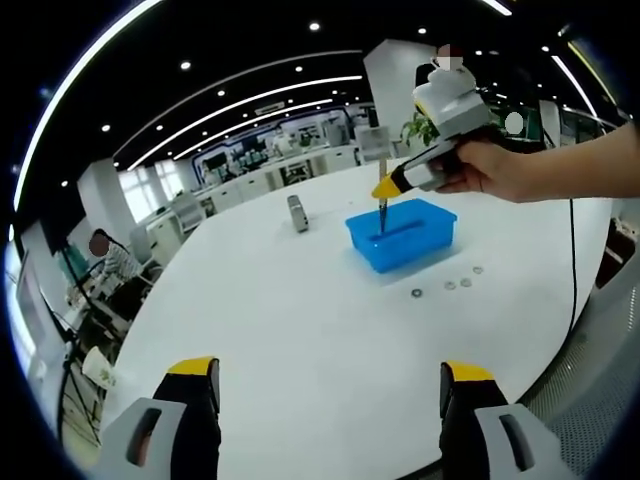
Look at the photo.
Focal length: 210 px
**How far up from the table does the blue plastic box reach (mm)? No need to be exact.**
53 mm

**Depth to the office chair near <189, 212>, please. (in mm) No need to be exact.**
2354 mm

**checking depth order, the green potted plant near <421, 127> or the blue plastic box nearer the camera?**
The blue plastic box

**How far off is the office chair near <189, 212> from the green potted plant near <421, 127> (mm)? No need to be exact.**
2872 mm

